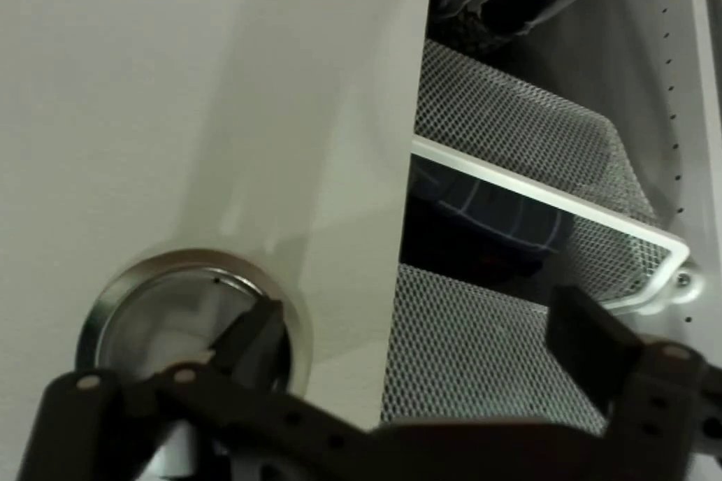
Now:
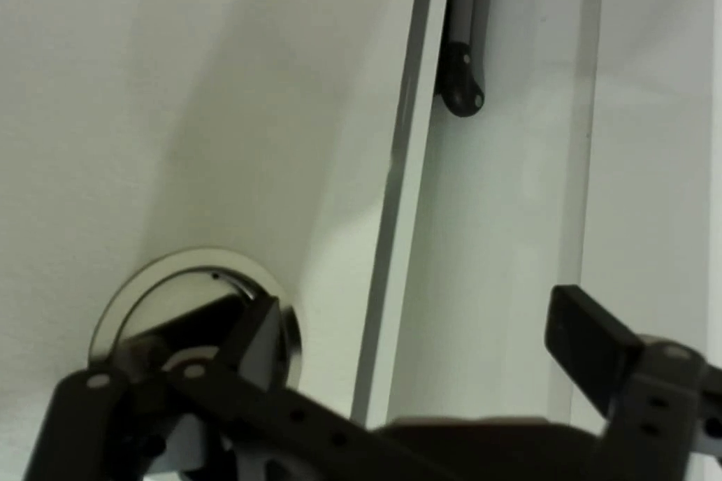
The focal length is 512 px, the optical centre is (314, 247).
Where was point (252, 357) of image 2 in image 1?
on the gripper
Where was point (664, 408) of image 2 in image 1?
on the gripper
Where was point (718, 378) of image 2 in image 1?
on the gripper
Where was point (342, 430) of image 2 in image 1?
on the gripper
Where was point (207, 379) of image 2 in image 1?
on the gripper
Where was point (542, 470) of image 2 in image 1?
on the gripper
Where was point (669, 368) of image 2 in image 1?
on the gripper
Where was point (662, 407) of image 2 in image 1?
on the gripper
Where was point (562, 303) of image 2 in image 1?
on the gripper
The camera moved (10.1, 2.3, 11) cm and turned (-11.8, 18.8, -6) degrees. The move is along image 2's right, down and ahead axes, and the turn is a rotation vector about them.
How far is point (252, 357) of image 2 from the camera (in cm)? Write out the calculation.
In image 1: it moves with the camera, so can't triangulate
Depth by eye: about 12.1 cm
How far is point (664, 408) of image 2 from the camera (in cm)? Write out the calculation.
In image 1: it moves with the camera, so can't triangulate
Depth by eye: about 9.0 cm
